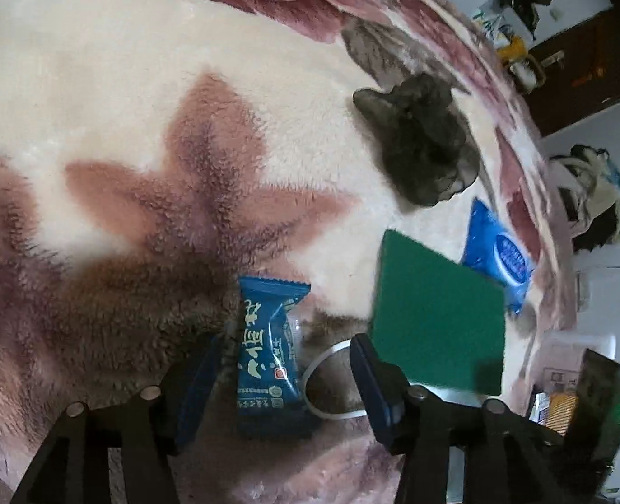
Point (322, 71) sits 19.8 cm from the camera.
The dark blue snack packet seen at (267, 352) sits 11.9 cm from the camera.
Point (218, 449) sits 10.4 cm from the camera.
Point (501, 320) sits 19.7 cm from the camera.
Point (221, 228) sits 13.5 cm from the camera.
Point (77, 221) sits 8.9 cm from the camera.
